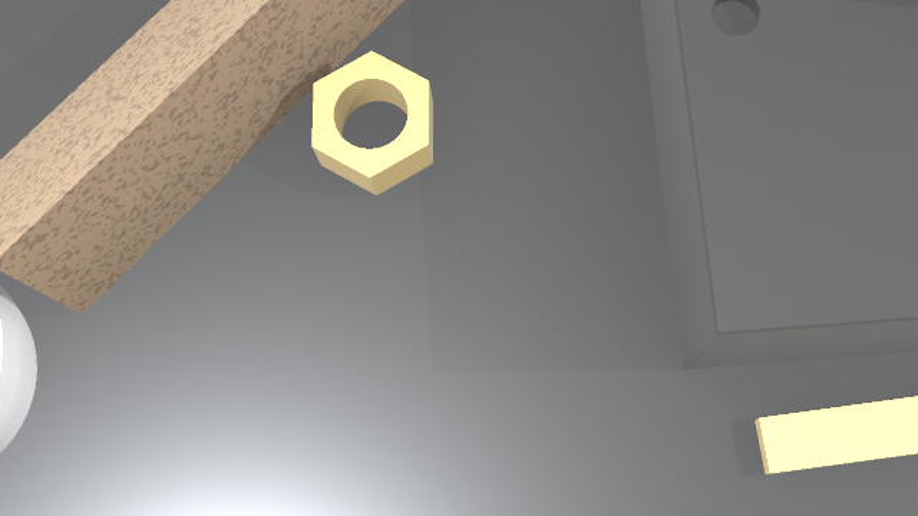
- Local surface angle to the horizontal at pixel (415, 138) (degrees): 0
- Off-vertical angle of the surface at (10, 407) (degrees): 7
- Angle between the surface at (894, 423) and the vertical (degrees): 90
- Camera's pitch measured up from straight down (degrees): 14
